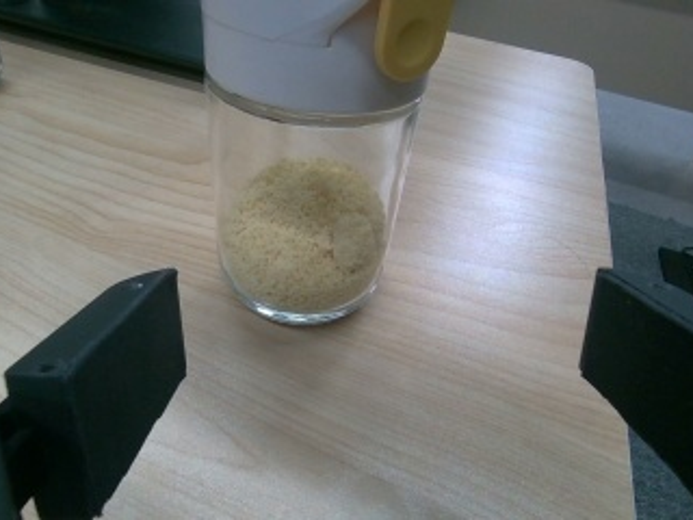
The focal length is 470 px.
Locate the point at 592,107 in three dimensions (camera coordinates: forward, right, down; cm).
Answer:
(36.5, 19.1, -11.9)

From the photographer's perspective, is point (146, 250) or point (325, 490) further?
point (146, 250)

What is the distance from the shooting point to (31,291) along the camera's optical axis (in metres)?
0.164

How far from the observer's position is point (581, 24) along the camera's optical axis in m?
1.324

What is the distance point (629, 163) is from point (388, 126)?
203.3 centimetres

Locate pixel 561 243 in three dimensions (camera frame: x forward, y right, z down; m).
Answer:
(0.225, 0.103, -0.008)

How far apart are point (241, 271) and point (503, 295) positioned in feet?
0.348

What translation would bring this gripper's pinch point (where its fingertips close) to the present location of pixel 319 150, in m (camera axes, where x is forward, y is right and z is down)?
(0.004, -0.015, -0.036)

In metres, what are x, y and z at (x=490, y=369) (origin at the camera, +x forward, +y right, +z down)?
(0.164, 0.050, 0.038)

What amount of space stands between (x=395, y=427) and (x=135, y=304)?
93 mm

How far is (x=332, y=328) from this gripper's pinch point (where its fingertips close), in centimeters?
6.0

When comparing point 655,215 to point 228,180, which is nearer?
point 228,180

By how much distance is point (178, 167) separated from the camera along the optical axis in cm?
23.3

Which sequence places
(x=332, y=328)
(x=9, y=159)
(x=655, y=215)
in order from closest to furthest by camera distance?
(x=332, y=328)
(x=9, y=159)
(x=655, y=215)

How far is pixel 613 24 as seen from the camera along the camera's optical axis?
129.7 centimetres

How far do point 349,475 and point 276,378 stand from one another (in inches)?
1.51

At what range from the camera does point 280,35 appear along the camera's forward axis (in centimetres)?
9.8

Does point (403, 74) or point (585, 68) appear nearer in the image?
point (403, 74)

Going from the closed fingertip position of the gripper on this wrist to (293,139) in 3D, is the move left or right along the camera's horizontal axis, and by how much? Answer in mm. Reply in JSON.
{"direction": "left", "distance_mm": 21}

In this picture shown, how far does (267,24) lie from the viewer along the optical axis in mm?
97

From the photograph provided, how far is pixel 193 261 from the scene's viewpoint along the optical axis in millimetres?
186

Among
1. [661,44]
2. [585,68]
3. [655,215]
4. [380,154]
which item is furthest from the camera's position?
[655,215]

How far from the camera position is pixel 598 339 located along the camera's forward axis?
9.3cm

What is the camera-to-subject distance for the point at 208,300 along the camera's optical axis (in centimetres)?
17.2

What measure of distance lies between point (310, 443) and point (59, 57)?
0.326 meters

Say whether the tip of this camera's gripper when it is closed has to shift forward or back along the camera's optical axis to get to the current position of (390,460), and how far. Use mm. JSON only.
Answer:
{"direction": "forward", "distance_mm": 23}

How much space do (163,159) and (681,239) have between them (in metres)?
1.653
